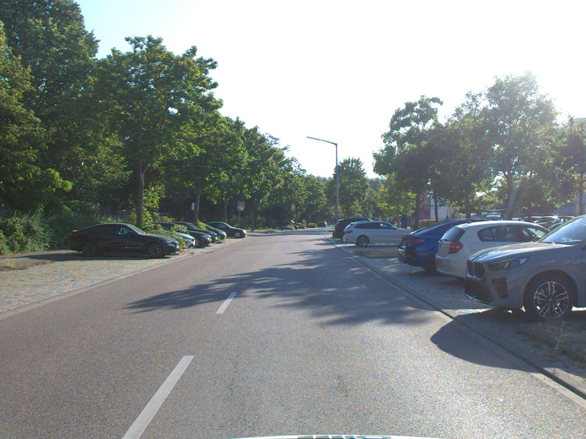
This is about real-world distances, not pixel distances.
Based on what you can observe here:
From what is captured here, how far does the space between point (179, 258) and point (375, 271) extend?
12.0 meters

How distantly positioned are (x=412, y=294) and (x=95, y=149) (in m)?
26.2

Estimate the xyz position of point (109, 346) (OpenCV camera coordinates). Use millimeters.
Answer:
(-2308, 1524, 7527)

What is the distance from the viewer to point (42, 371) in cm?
632

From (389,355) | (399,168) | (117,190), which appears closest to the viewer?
(389,355)

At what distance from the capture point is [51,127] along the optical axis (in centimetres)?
3233

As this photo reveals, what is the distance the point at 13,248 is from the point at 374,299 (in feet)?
67.3

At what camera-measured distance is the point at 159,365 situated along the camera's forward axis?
21.1ft

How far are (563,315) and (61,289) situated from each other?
11438 mm

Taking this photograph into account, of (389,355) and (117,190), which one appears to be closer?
(389,355)

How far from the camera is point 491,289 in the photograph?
344 inches

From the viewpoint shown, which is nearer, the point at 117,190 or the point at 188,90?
the point at 188,90

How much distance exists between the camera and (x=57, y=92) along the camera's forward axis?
34.3 m

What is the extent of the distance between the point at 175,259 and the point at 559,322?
21237 millimetres

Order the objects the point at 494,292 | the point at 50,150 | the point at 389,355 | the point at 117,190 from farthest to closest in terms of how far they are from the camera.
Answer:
1. the point at 117,190
2. the point at 50,150
3. the point at 494,292
4. the point at 389,355

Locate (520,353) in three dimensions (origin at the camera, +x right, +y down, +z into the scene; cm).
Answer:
(268, 150, 689)

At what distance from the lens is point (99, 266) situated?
22053 millimetres

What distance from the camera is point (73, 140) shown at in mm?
32649

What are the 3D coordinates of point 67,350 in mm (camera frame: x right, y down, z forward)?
(-2792, 1553, 7448)

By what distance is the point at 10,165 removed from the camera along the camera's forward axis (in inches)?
1026

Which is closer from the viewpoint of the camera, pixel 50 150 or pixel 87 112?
pixel 87 112

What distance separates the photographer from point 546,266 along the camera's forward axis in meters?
8.47

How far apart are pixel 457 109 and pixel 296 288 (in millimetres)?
18252
